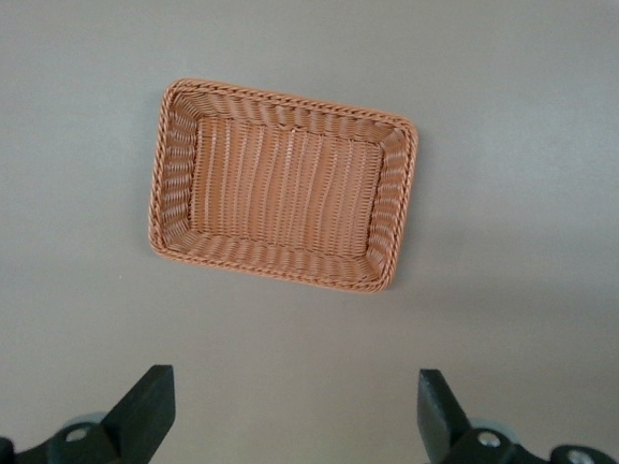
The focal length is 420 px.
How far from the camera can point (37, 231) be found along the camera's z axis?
639mm

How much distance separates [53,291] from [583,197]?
823mm

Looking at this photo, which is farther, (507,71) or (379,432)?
(379,432)

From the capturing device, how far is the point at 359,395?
0.656m

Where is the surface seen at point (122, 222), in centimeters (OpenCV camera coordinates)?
(-28.1, -1.4, 63.4)

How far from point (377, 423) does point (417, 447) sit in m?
0.079

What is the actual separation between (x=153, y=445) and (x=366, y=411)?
58.4cm

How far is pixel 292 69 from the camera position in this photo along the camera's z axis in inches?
23.62

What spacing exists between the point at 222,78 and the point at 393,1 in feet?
0.875

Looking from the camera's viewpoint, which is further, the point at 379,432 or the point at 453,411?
the point at 379,432

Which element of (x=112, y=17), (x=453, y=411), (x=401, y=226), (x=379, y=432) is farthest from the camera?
(x=379, y=432)

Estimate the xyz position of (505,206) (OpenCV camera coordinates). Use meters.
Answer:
(0.296, -0.038, 0.615)

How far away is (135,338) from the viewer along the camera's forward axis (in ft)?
2.152

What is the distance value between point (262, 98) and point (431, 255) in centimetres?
33.4

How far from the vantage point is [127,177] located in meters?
0.626

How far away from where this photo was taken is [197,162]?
61.7 cm

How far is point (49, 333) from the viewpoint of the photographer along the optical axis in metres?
0.659

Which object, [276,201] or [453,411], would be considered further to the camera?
[276,201]

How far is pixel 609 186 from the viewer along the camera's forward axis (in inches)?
23.88

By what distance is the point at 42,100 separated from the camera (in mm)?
615

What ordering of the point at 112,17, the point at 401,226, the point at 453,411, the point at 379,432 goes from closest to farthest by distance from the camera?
the point at 453,411 → the point at 401,226 → the point at 112,17 → the point at 379,432

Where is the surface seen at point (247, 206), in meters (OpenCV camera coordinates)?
(-0.092, -0.038, 0.623)

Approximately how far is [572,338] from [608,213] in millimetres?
202
